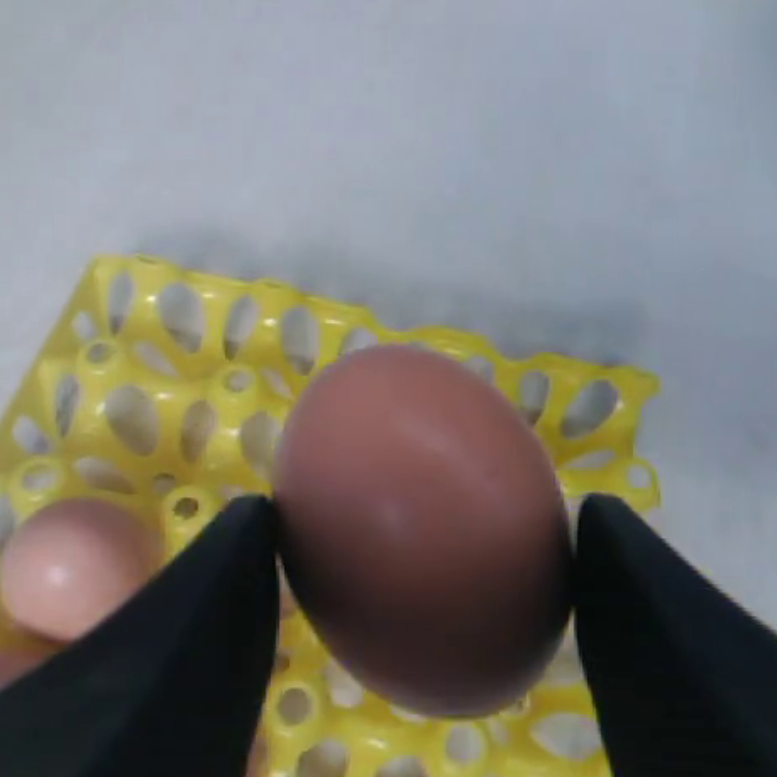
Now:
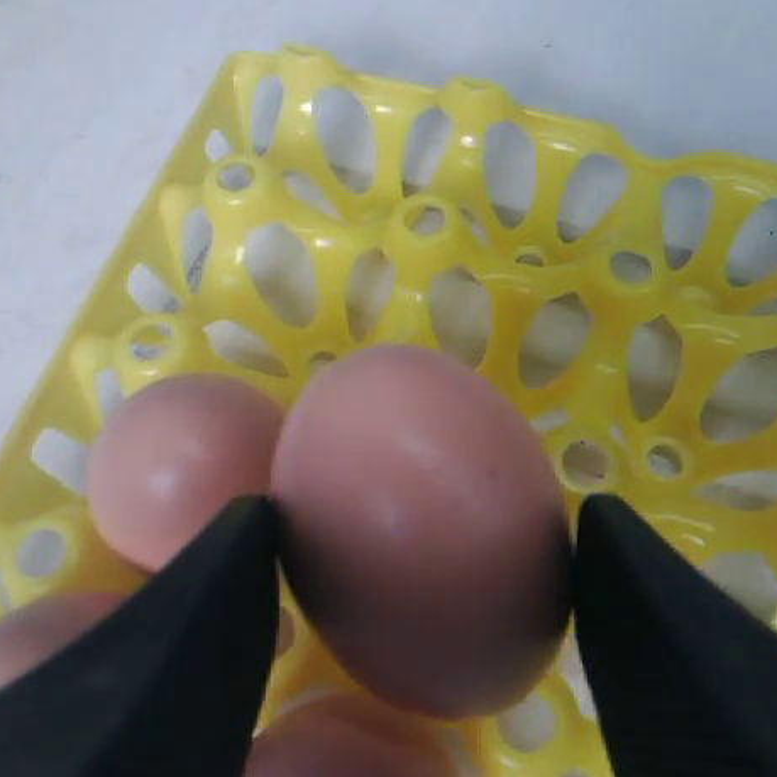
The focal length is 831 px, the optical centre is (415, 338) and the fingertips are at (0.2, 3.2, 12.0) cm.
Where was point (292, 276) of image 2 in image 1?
[138, 420]
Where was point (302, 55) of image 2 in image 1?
[149, 262]
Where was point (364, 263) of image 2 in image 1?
[194, 410]
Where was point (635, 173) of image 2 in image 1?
[382, 340]
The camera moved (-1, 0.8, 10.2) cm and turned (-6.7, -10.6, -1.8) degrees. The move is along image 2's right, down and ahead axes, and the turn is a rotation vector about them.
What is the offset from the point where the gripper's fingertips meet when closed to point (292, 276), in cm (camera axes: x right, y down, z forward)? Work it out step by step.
Match in image 1: (138, 420)
Lens distortion: small
Corrected for the turn = (138, 420) rotated by (6.7, 10.6, 1.8) degrees = (301, 315)
Shift in y = 315 - 276 = 39 px
Pixels from centre = 315 - 338 = -23 px
Depth = (focal length × move down - pixels from centre × move ahead) / shift = (831 × 0.8 - (-23) × 10.2) / 39 = (664.8 - (-234.6)) / 39 = 899.4 / 39 = 23.1 cm
Right of the camera = (x - centre x) × depth / focal length = (292 - 415) × 23.1 / 831 = -3.4 cm
Down from the camera = (y - centre y) × depth / focal length = (276 - 338) × 23.1 / 831 = -1.7 cm
From the fingertips = (right, down, depth) - fingertips = (-3.4, -1.7, 23.1) - (0.2, 3.2, 12.0) = (-3.6, -4.9, 11.1) cm
If I closed now, would that point be between the fingertips? no
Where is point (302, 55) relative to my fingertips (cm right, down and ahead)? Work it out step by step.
Match in image 1: (149, 262)
Lens distortion: small
Corrected for the turn = (149, 262) rotated by (6.7, 10.6, 1.8) degrees = (312, 162)
Shift in y = 162 - 55 = 107 px
Pixels from centre = 162 - 338 = -176 px
Depth = (focal length × move down - pixels from centre × move ahead) / shift = (831 × 0.8 - (-176) × 10.2) / 107 = (664.8 - (-1795.2)) / 107 = 2460 / 107 = 23.0 cm
Right of the camera = (x - centre x) × depth / focal length = (302 - 415) × 23.0 / 831 = -3.1 cm
Down from the camera = (y - centre y) × depth / focal length = (55 - 338) × 23.0 / 831 = -7.8 cm
From the fingertips = (right, down, depth) - fingertips = (-3.1, -7.8, 23.0) - (0.2, 3.2, 12.0) = (-3.3, -11.0, 11.0) cm
If I closed now, would that point be between the fingertips? no
